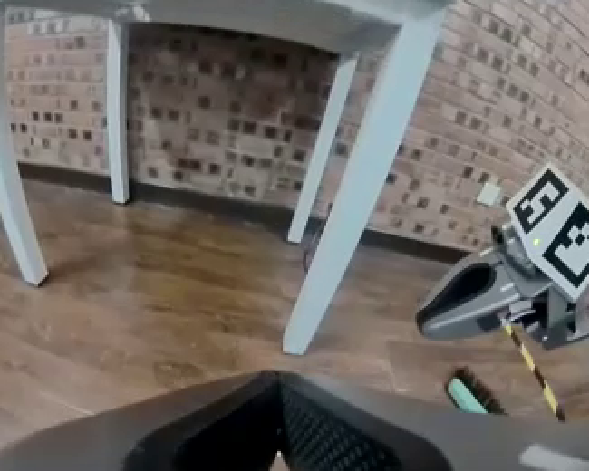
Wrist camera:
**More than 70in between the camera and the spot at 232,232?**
No

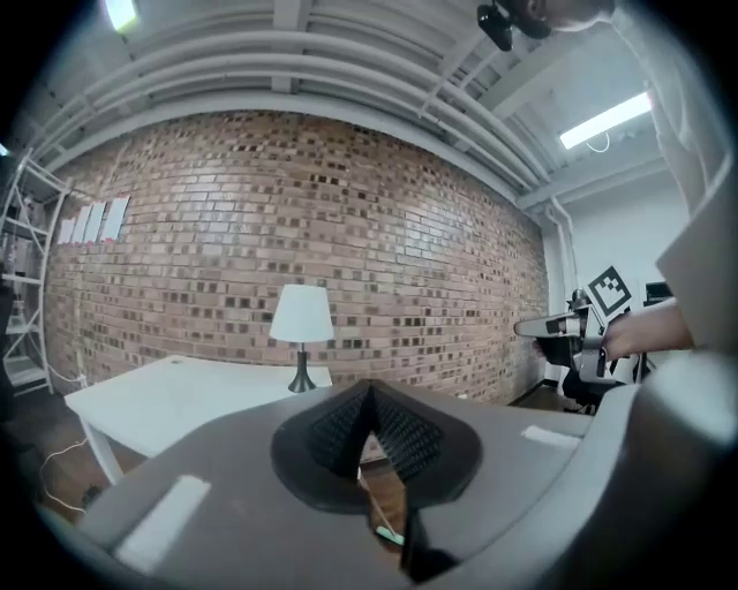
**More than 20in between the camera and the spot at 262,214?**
Yes

